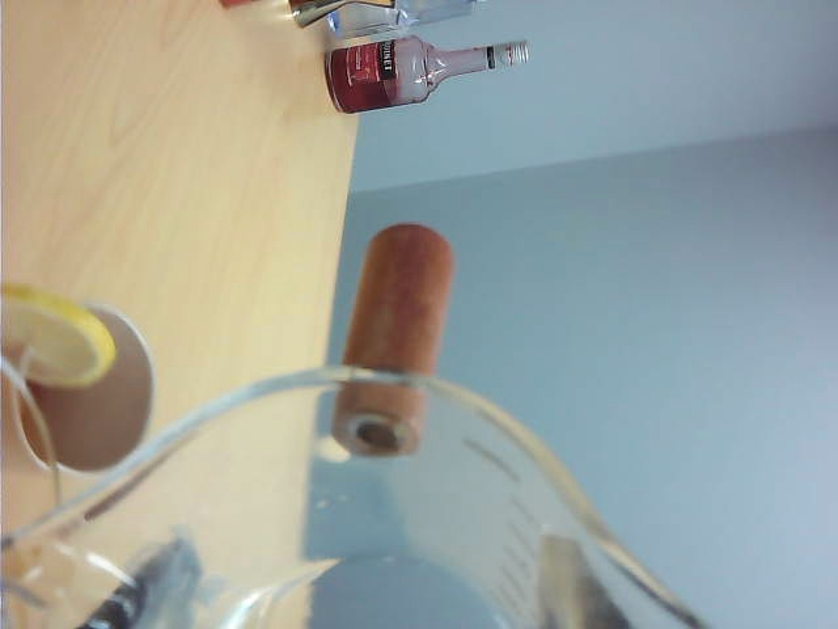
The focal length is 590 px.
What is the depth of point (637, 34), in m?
1.694
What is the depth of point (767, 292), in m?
1.623
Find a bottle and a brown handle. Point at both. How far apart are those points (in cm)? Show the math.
Bottle: pixel (380, 75), depth ~ 81.0 cm
Brown handle: pixel (397, 326), depth ~ 10.0 cm
Offset in the image plane ~ 32.9 cm
Depth offset = 81.0 - 10.0 = 71.0 cm
Total distance = sqrt(offset in the image plane**2 + depth offset**2) = sqrt(32.9**2 + 71.0**2) = 78.3 cm
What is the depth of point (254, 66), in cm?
62.8
